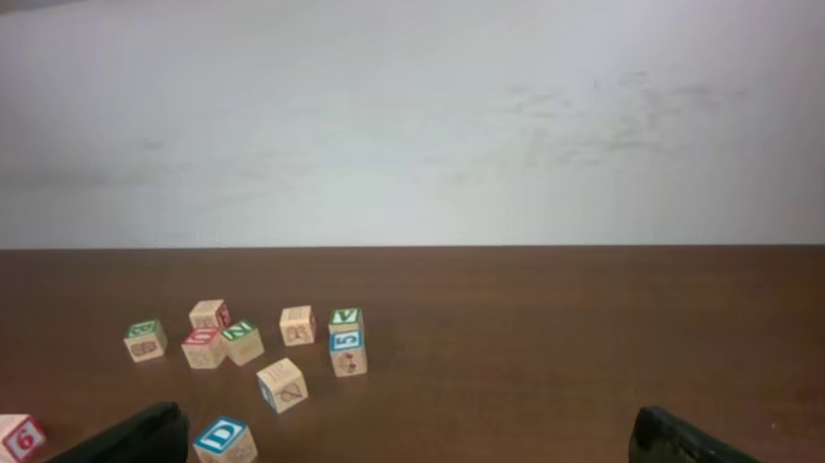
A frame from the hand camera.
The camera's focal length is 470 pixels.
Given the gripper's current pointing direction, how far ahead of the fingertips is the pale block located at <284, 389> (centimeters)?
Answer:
around 24 centimeters
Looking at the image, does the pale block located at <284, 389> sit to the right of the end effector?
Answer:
no
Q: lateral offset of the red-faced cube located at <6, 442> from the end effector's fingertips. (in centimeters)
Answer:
left: 32 centimeters
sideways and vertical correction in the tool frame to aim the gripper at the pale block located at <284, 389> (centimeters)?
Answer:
left: 10 centimeters; down: 20 centimeters
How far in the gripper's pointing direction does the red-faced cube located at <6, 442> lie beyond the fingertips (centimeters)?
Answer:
around 20 centimeters
